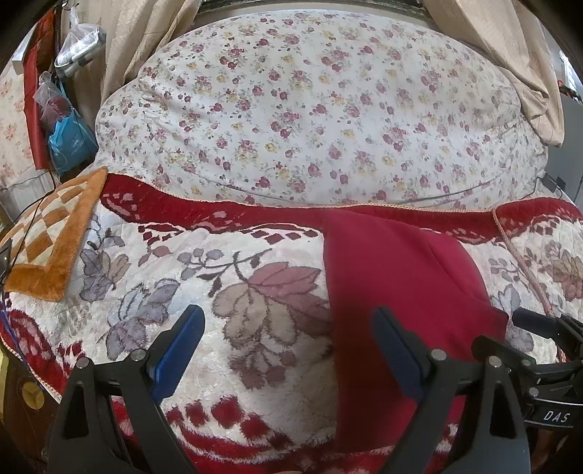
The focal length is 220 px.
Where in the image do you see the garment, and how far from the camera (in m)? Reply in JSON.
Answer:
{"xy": [397, 277], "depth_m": 0.194}

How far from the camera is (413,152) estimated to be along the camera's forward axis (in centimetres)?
42.5

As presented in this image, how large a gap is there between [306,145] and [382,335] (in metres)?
0.436

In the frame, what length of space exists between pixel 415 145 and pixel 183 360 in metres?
0.561

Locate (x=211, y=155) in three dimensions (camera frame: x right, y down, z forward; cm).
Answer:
(-17.8, -20.6, 46.7)

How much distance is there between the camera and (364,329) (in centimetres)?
16.1

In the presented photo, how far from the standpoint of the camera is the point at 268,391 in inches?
6.98

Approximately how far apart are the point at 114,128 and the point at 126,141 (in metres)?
0.094

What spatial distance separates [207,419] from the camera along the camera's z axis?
6.08 inches

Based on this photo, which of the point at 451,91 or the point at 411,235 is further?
the point at 451,91

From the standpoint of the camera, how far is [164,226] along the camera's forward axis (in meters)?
0.432

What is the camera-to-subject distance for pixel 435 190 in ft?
1.419

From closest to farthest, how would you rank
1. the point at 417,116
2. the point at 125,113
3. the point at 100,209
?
the point at 100,209, the point at 417,116, the point at 125,113

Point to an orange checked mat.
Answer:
(47, 241)

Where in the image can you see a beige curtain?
(131,47)

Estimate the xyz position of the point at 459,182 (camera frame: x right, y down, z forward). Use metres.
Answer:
(0.420, -0.154, 0.418)

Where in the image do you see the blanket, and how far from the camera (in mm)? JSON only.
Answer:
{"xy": [219, 292], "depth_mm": 270}

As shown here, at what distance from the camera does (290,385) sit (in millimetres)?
181

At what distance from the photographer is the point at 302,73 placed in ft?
1.307

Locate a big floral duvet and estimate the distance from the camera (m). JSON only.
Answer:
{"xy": [310, 109], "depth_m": 0.426}

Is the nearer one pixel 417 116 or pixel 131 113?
pixel 417 116

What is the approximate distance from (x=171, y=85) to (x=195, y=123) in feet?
0.524
